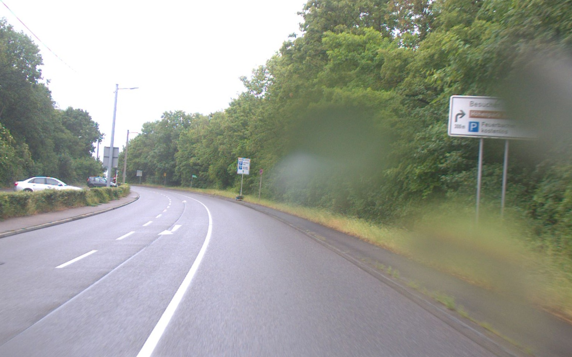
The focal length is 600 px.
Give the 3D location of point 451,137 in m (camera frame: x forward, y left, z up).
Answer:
(17.93, -4.88, 1.16)

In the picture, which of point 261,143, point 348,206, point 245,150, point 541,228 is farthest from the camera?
point 245,150

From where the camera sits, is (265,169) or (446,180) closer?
(446,180)

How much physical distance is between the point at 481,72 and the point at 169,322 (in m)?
13.2

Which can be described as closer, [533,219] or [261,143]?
[533,219]

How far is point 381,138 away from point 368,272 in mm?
13026

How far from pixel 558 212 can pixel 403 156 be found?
8.49m

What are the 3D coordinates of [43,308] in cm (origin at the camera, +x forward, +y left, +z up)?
(738, 301, -155)

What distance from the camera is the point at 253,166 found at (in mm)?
73396

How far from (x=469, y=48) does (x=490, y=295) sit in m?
13.1

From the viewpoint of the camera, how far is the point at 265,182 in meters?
59.9

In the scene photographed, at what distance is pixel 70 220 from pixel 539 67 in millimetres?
18456

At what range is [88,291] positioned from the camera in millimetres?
8687

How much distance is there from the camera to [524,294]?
811cm

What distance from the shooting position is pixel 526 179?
633 inches

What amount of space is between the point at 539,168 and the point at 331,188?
1941 cm

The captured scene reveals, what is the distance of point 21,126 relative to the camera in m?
75.3

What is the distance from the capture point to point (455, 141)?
17.6 m

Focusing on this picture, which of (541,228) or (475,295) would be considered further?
(541,228)

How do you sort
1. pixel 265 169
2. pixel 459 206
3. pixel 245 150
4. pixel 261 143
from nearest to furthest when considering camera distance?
pixel 459 206 < pixel 265 169 < pixel 261 143 < pixel 245 150

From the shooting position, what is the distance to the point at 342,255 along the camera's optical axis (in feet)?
45.6

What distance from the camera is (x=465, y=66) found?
17.8 m

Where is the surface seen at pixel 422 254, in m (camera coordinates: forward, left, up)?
(12.59, -2.86, -1.50)
